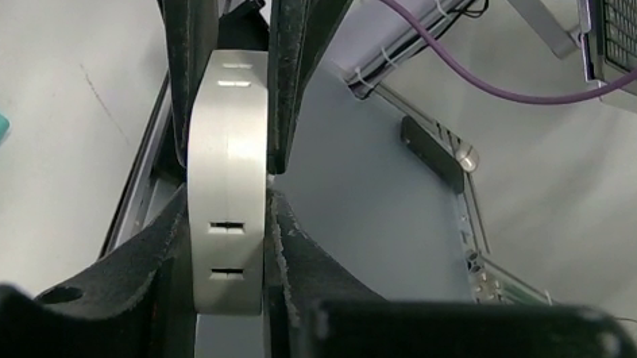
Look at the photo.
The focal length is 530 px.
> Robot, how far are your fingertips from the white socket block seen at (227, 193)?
1.6 inches
